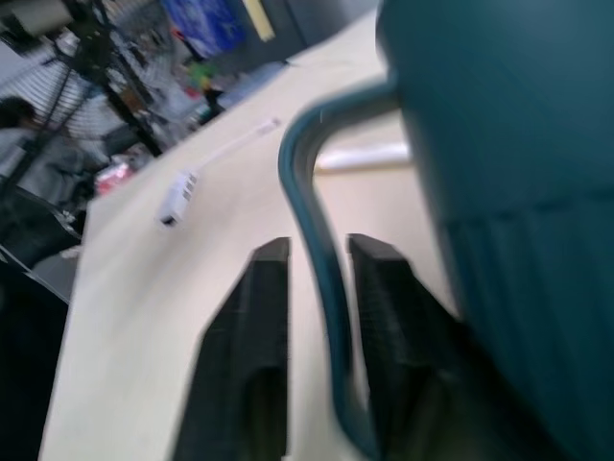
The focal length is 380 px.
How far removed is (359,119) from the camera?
0.263 ft

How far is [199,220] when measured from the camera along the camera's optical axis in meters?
0.33

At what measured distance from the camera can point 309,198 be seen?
0.255 feet

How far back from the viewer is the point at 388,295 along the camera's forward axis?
0.226 feet

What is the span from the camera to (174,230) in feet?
1.12

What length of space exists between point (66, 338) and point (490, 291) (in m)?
0.32

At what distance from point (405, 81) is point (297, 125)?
0.91 inches

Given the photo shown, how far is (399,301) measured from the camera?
6.8 cm

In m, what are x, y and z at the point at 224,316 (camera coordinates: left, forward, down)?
(0.014, 0.069, 0.016)

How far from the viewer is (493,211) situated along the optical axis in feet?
0.20

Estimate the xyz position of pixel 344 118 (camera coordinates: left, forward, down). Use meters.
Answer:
(-0.009, 0.080, -0.024)

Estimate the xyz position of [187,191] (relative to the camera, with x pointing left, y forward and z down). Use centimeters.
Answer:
(11.6, 38.6, -3.9)

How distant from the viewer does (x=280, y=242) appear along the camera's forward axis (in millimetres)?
89

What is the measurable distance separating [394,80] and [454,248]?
0.03 m

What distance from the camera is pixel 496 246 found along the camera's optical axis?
0.06 meters

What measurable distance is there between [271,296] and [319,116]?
3.8 cm
